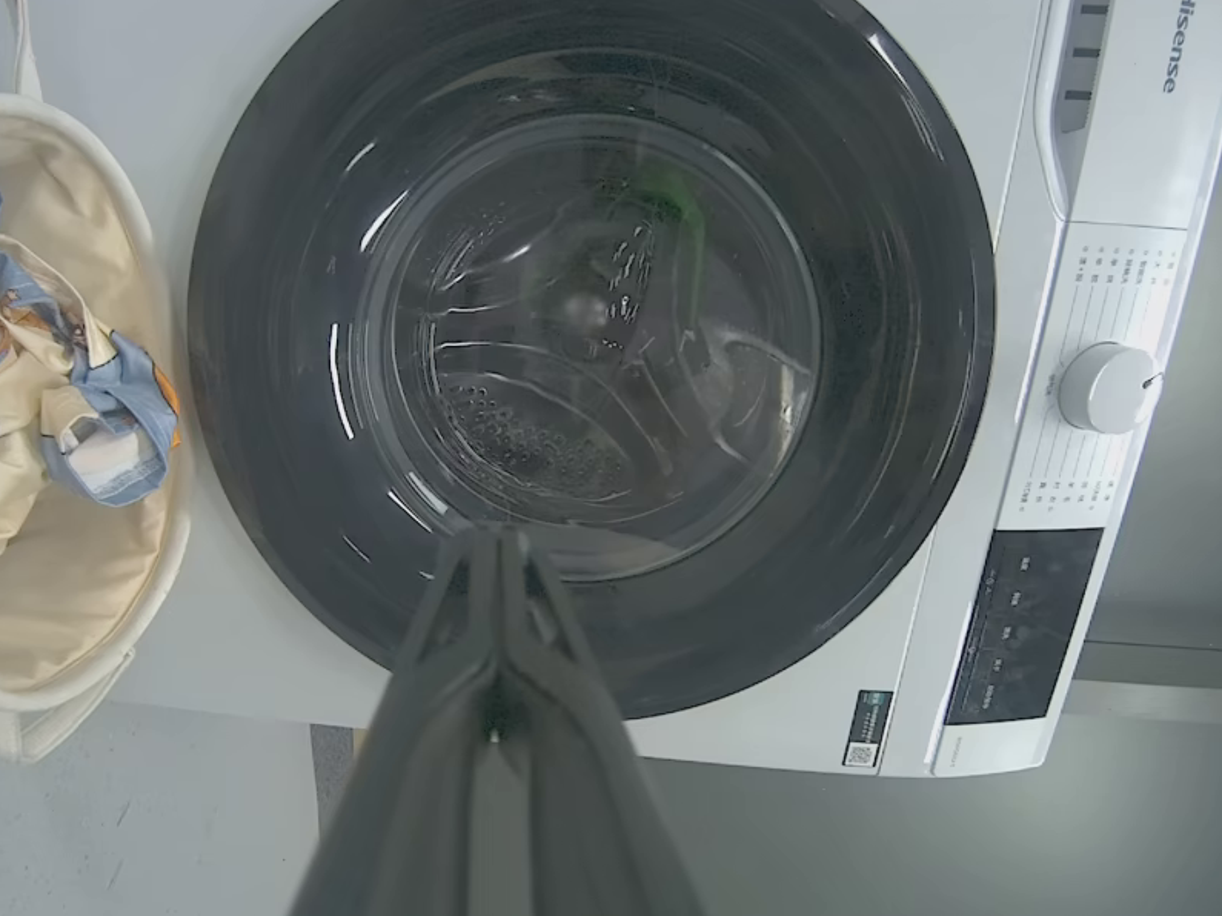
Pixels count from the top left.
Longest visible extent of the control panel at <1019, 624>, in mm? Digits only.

337

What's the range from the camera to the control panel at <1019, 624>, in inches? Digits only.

19.7

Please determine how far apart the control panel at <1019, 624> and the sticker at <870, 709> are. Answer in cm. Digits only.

11.5

